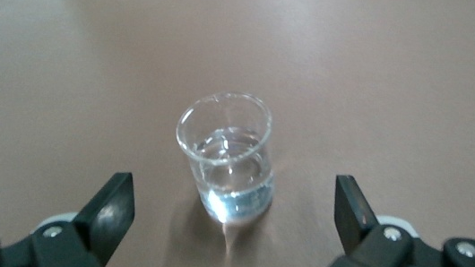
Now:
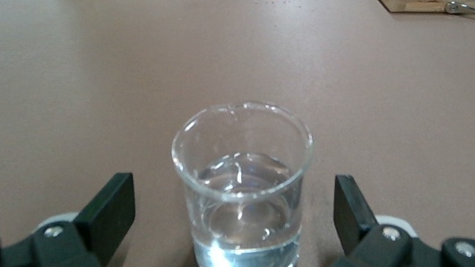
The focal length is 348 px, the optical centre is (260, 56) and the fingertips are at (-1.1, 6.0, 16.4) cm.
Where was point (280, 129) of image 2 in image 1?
[251, 109]
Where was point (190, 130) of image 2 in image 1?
[188, 116]
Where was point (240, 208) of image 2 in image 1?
[230, 166]
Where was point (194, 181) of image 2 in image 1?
[192, 153]
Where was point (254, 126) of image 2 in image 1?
[233, 109]
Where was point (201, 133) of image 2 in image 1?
[196, 117]
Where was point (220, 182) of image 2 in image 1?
[214, 149]
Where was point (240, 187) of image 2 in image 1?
[228, 151]
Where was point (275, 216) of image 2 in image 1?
[255, 168]
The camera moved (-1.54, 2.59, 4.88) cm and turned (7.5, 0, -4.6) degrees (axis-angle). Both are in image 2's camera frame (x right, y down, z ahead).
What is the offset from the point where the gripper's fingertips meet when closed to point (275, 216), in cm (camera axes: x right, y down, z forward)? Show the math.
Match in image 1: (255, 168)
Lens distortion: small
Without the rotation = (255, 168) rotated by (-7.5, 0, 4.6) degrees = (243, 220)
Shift in x = 243 − 275 = -32 px
Pixels from centre = 243 − 260 = -17 px
Depth = (focal length × move right − pixels from centre × move ahead) / shift = (348 × (-1.54) − (-17) × 4.88) / (-32) = (-535.92 − (-82.96)) / (-32) = -452.96 / (-32) = 14.2 cm
Right of the camera = (x − centre x) × depth / focal length = (275 − 260) × 14.2 / 348 = 0.6 cm
Down from the camera = (y − centre y) × depth / focal length = (216 − 56) × 14.2 / 348 = 6.5 cm
From the fingertips = (right, down, depth) − fingertips = (0.6, 6.5, 14.2) − (-1.1, 6.0, 16.4) = (1.7, 0.5, -2.2) cm
If I closed now, would that point be between the fingertips? yes
